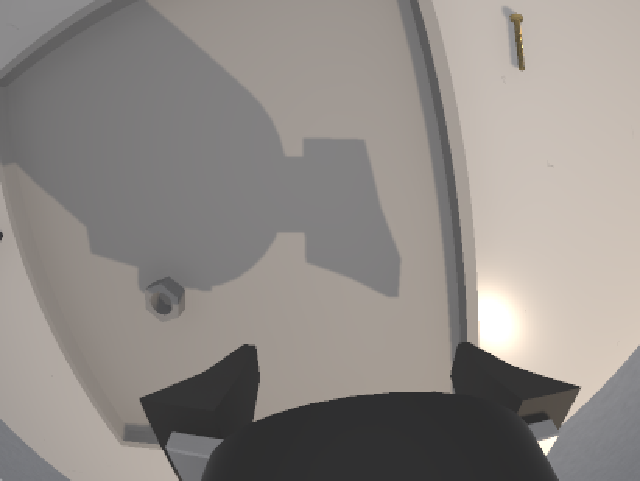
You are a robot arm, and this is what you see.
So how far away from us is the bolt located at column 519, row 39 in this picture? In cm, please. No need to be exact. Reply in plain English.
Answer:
10 cm or so.
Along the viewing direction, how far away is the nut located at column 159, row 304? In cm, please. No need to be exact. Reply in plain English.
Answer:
Approximately 13 cm.
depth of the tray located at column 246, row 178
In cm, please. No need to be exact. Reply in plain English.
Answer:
Roughly 12 cm.
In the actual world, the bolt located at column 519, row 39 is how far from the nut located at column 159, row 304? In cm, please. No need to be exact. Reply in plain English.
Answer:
19 cm or so.
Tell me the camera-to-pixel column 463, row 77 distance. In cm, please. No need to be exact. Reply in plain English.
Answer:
Estimated at 11 cm.
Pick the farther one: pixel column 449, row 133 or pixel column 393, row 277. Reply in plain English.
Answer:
Farther: pixel column 393, row 277
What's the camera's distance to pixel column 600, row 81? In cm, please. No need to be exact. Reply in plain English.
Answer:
Estimated at 10 cm.
